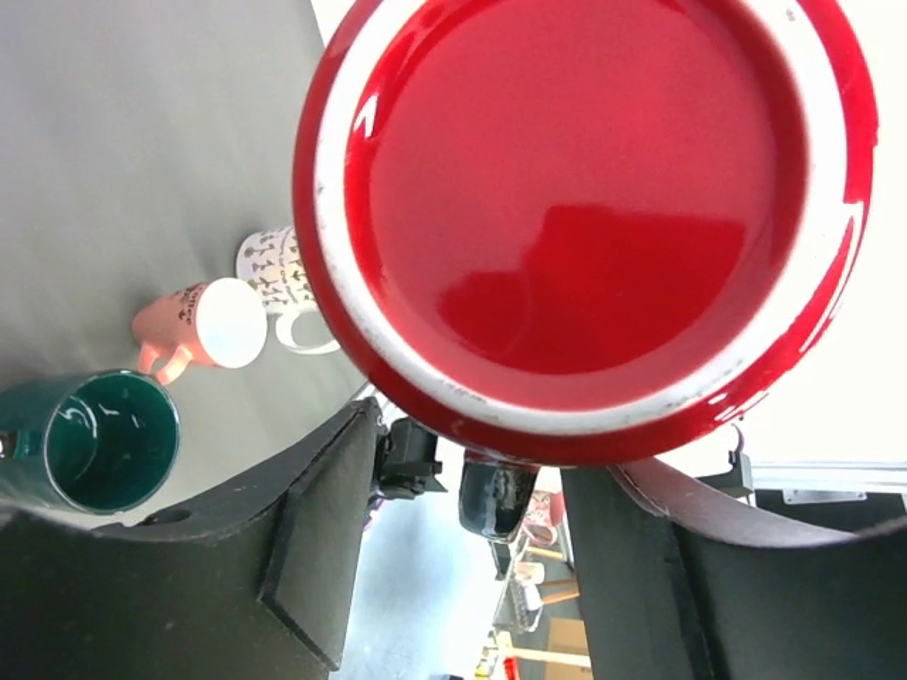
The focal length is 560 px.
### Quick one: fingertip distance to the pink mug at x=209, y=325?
0.322 meters.

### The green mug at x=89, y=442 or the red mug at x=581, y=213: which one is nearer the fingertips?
Should be the red mug.

